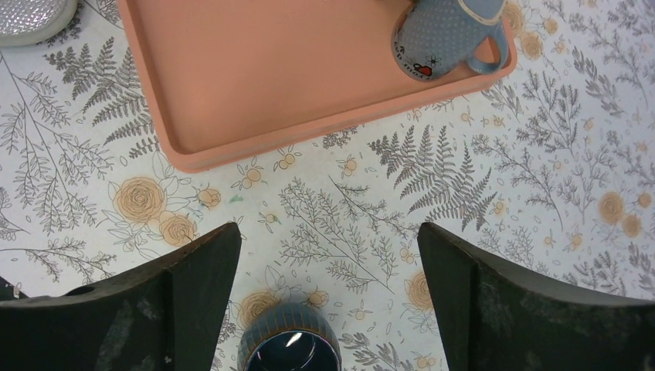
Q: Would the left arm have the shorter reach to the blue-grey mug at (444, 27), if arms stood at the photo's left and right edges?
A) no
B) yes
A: A)
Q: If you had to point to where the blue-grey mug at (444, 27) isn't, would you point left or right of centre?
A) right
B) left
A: B)
